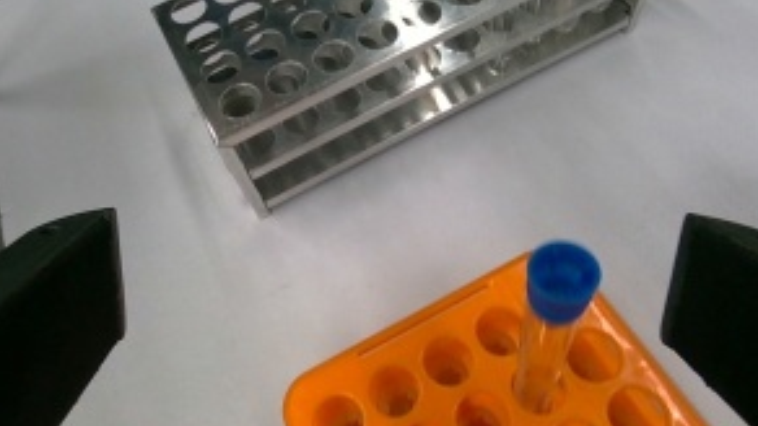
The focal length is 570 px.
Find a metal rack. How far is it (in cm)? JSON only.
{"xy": [333, 61], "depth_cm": 26.6}
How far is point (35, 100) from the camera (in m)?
0.376
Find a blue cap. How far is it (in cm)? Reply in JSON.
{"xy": [562, 268], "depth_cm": 13.3}
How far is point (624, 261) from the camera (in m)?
0.261
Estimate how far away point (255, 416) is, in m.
0.252
